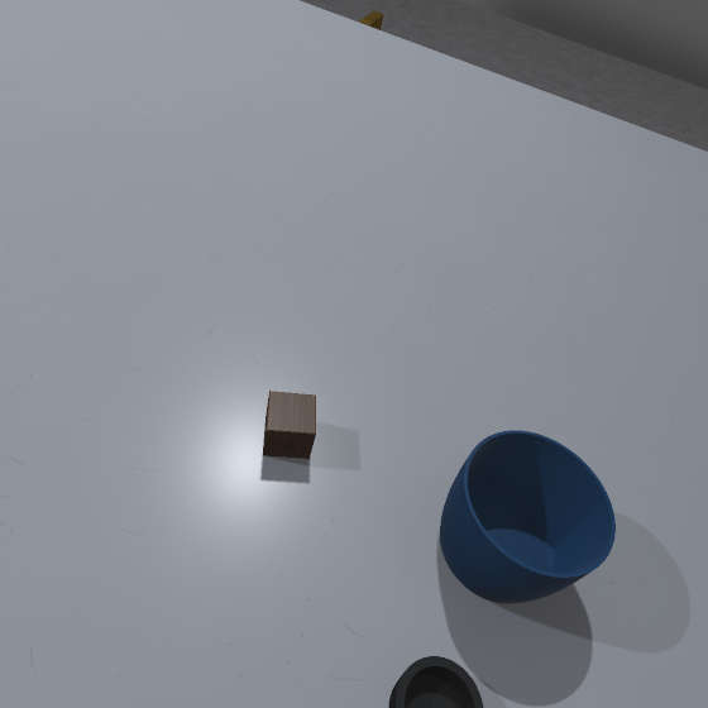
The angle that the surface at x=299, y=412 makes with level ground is 0°.
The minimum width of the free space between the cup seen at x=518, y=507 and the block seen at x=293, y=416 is 0.070 m.
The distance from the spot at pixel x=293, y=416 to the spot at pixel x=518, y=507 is 0.127 m.
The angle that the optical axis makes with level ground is 47°.
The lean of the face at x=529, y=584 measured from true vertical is 2°.
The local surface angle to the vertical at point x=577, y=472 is 1°.
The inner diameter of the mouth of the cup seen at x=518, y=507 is 0.066 m.
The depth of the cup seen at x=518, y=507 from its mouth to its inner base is 0.045 m.
